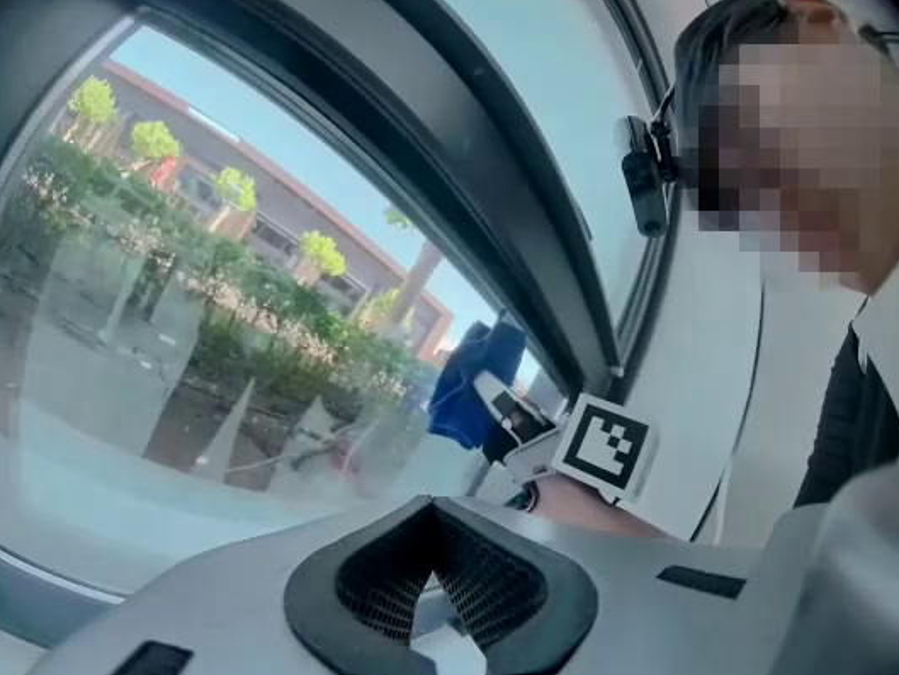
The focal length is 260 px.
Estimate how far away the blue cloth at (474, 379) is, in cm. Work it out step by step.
Physical size ≈ 14.0 cm
Opposite edges: (451, 438), (499, 321)
Size in the image = √((499 - 451)² + (438 - 321)²) = 126 px
Depth = focal length × physical size / size in the image = 260 × 14.0 / 126 = 28.9 cm
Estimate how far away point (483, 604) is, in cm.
7.1
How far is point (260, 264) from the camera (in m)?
0.19
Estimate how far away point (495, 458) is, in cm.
26.7
